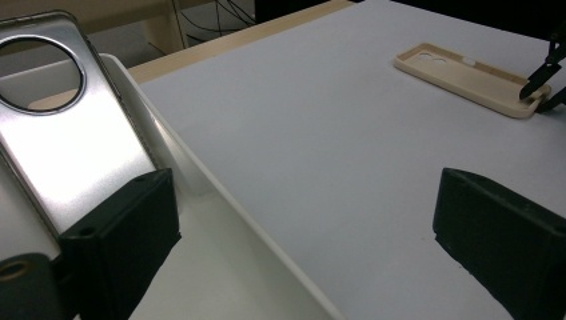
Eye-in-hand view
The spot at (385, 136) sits 0.296 meters from the camera.
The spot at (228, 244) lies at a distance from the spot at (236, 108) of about 0.192 meters.
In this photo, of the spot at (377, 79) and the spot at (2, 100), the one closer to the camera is the spot at (2, 100).
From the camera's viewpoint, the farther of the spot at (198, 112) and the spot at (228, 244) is the spot at (198, 112).
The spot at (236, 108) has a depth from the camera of 0.329 meters.
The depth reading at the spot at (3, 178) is 0.181 meters.
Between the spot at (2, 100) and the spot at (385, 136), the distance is 0.306 meters.
